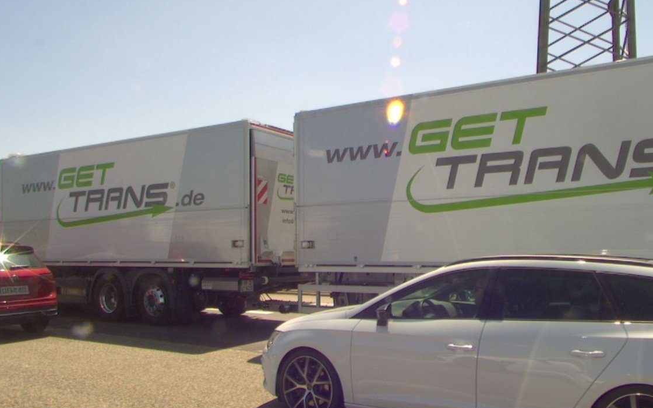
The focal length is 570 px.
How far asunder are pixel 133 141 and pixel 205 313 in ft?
13.5

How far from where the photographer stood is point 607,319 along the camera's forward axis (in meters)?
3.64

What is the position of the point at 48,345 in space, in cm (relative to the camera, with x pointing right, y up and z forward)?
(-432, -214, 917)

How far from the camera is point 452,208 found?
7838 mm

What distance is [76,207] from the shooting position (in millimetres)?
12920

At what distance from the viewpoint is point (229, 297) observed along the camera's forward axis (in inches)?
465

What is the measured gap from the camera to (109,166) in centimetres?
1247

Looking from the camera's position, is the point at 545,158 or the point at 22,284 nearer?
the point at 545,158

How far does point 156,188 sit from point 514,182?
23.3 feet

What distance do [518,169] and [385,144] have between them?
2.04 m

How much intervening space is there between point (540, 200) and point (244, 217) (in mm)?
5066

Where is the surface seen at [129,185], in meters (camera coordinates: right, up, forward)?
(-3.90, 0.33, 11.81)

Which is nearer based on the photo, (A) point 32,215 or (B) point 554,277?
(B) point 554,277

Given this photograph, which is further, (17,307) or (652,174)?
(17,307)

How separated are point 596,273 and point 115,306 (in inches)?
428

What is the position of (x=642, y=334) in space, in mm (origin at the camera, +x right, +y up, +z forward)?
(2035, -808, 3500)

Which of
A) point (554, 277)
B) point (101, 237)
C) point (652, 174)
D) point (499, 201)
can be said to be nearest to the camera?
point (554, 277)

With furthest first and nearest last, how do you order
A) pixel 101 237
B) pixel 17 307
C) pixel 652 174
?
pixel 101 237, pixel 17 307, pixel 652 174

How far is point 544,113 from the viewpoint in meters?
7.21

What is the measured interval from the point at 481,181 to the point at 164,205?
644 cm

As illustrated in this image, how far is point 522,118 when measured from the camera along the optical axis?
739 cm

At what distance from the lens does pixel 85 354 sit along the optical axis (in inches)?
328

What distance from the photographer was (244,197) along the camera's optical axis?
10.1 metres
